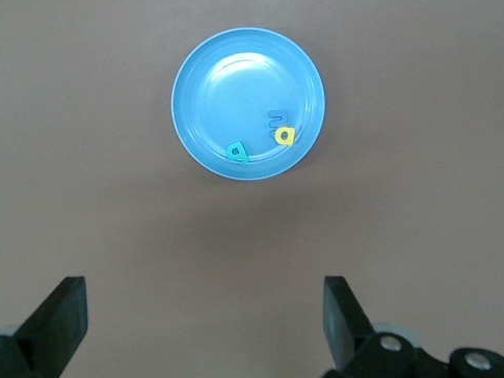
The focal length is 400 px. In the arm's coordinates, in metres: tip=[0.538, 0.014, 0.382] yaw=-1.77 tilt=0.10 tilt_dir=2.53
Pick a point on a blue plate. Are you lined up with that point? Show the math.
Blue plate: at (230, 87)
Going straight down, the gripper lands at: (235, 129)
Gap right in the picture ≈ -0.007 m
Gap up in the picture ≈ 0.055 m
Picture right, in the arm's axes = (cos(yaw), sin(yaw)) = (cos(-1.77), sin(-1.77)) = (-0.198, -0.980)
Picture up, in the arm's axes = (-sin(yaw), cos(yaw)) = (0.980, -0.198)
Move = gap right × picture right + gap up × picture up = -0.007 × (-0.198, -0.980) + 0.055 × (0.980, -0.198) = (0.055, -0.004) m
Target = tip + move = (0.538, 0.014) + (0.055, -0.004) = (0.593, 0.010) m
Length of the move = √(0.055² + (-0.004)²) = 0.055 m
Lined up (within 0.02 m)? 0.055 ≥ 0.02, so no
